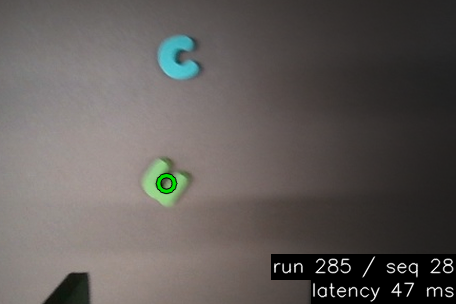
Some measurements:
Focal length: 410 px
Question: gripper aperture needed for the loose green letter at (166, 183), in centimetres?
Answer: ~3 cm

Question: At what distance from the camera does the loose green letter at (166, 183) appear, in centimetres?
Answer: ~26 cm

